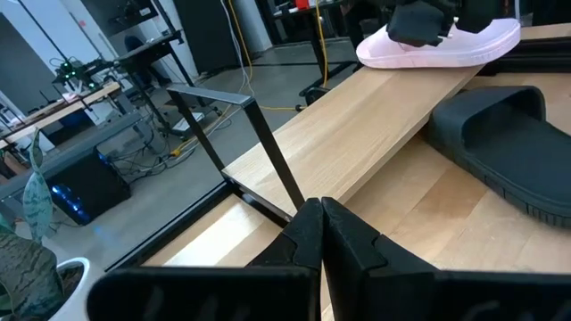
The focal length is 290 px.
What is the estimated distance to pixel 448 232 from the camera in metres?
0.267

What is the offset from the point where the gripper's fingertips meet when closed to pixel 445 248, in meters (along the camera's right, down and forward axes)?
(0.130, 0.057, 0.146)

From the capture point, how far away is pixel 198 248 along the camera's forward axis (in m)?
0.373

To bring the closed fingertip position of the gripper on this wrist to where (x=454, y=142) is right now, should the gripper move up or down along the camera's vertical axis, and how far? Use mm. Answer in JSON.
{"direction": "up", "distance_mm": 42}

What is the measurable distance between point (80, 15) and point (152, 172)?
2.232 metres

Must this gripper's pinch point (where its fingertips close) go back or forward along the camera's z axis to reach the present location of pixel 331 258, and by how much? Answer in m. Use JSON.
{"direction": "back", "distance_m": 0.029}

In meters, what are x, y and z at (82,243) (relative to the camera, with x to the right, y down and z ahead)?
(-1.582, 0.622, 2.202)

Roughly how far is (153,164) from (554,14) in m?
3.035

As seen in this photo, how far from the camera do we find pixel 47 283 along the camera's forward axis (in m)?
0.267

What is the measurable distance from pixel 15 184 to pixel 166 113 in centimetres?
179.2

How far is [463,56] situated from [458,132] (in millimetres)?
141

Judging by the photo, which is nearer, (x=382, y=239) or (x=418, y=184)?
(x=382, y=239)

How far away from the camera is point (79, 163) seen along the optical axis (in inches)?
90.14

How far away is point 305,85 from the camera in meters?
3.238

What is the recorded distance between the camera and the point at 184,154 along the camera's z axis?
291.7 cm

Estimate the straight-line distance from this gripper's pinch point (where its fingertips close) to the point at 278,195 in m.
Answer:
0.217

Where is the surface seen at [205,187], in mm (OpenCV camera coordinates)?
(-637, 189, 2232)

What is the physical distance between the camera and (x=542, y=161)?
26.0 cm

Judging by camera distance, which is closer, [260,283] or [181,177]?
[260,283]

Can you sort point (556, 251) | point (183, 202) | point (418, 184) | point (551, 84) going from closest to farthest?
point (556, 251), point (418, 184), point (551, 84), point (183, 202)

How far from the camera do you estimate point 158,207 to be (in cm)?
224.8

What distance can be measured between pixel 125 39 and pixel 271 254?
4058 millimetres

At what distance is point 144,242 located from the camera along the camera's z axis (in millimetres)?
392

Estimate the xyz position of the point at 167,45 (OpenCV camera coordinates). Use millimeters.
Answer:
(-1283, -1246, 3050)

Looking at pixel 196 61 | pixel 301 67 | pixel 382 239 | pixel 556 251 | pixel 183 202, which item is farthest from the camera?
pixel 196 61

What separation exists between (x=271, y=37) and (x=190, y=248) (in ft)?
17.554

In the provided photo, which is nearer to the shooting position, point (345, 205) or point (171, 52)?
point (345, 205)
